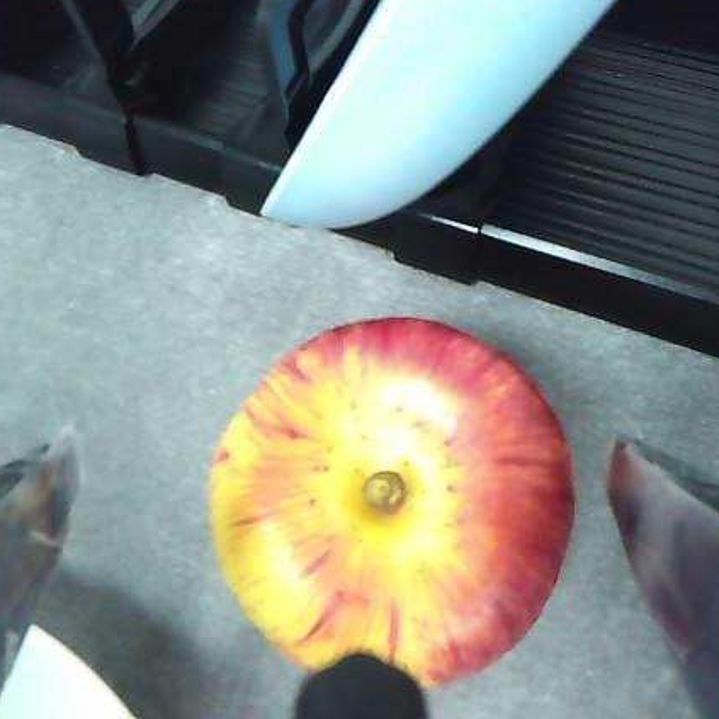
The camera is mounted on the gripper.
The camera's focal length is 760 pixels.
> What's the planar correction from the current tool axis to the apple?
right: 7 millimetres and down: 4 millimetres
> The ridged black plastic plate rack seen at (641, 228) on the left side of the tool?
nope
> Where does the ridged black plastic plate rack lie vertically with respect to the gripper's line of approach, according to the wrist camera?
up: 17 millimetres
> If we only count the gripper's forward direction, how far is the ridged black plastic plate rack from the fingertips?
89 millimetres
